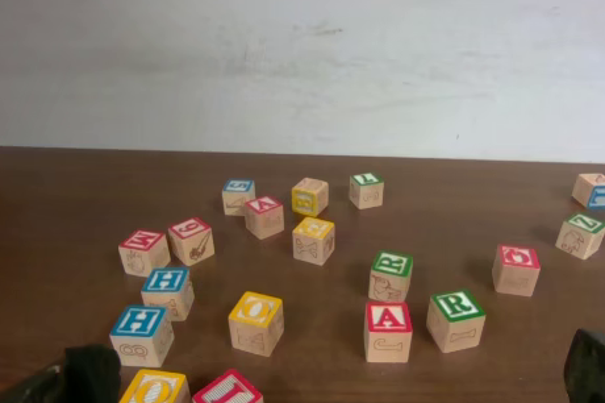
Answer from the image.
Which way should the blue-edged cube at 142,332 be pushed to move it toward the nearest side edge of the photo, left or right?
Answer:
left
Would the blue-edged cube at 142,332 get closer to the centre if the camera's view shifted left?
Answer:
yes
